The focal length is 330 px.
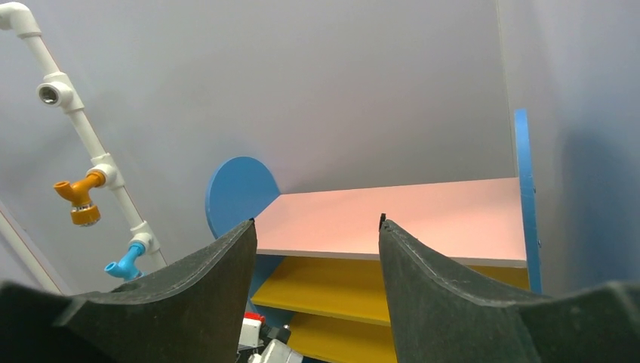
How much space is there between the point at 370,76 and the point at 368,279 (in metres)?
0.383

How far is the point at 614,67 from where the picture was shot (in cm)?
34.9

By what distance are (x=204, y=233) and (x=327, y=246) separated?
43.5 cm

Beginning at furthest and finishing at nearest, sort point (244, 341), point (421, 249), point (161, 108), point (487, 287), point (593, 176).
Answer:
1. point (161, 108)
2. point (593, 176)
3. point (244, 341)
4. point (421, 249)
5. point (487, 287)

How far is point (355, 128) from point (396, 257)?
0.581 meters

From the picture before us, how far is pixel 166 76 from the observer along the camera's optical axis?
2.257 feet

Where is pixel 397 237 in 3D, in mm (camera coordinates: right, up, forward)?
(28, -19, 119)

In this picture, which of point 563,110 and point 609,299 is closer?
point 609,299

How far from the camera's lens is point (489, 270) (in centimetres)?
51.9

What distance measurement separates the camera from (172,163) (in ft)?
2.496

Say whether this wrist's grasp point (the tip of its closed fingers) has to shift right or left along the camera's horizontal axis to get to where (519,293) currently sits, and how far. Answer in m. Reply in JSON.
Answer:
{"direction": "right", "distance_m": 0.049}

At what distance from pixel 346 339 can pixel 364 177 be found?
33.7 centimetres

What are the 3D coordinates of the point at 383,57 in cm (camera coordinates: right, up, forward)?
(11.9, 24.0, 61.4)

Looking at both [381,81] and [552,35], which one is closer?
[552,35]

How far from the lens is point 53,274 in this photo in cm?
86.0

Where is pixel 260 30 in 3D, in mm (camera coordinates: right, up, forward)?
(-117, 298, 629)

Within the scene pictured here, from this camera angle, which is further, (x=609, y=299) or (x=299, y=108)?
(x=299, y=108)

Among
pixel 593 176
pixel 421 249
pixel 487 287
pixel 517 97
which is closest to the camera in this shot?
pixel 487 287

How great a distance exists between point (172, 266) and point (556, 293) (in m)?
0.761

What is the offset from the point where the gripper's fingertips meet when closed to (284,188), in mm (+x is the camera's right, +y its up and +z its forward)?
(-76, 9, 604)

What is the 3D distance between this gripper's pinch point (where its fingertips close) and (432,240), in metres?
0.329

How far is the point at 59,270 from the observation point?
0.877 meters

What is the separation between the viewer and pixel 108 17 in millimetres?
656

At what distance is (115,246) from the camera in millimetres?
842

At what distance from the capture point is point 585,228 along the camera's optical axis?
0.472m

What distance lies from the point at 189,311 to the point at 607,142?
483mm

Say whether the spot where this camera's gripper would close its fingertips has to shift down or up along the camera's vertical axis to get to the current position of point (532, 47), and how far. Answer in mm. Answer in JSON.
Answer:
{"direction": "up", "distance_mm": 230}
